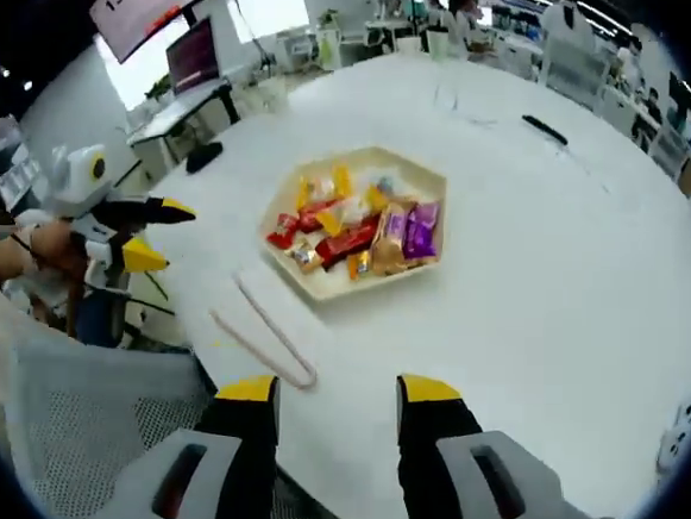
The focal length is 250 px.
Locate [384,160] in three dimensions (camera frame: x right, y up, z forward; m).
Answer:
(0.052, 0.129, 0.307)

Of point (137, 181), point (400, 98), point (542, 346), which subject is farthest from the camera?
point (137, 181)

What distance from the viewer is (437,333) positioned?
20.3cm

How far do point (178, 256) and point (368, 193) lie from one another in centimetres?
28.4

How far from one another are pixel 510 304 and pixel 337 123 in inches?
16.76

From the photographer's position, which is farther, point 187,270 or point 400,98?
point 400,98

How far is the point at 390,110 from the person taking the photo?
1.447ft

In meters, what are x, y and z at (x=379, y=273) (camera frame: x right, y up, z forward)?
(0.032, -0.013, 0.234)

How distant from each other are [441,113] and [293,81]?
387.3cm

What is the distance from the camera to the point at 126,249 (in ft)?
0.538

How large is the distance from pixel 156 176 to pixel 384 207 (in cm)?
312.6

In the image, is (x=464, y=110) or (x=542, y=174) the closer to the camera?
(x=542, y=174)

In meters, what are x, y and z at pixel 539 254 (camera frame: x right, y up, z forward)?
(0.219, 0.006, 0.222)

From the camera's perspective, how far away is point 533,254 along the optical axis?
224 mm

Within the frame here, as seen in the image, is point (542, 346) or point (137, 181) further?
point (137, 181)

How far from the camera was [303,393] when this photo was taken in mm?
193

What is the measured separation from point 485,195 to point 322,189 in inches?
8.17

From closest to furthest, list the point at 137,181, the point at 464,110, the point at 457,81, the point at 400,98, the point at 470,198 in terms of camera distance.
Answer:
the point at 470,198 → the point at 464,110 → the point at 400,98 → the point at 457,81 → the point at 137,181

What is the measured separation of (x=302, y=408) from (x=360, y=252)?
159 millimetres

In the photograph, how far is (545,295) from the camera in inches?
7.73

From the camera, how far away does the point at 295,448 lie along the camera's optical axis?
0.165m

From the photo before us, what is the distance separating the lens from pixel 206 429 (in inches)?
2.31

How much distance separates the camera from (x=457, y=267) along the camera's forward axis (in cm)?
23.5
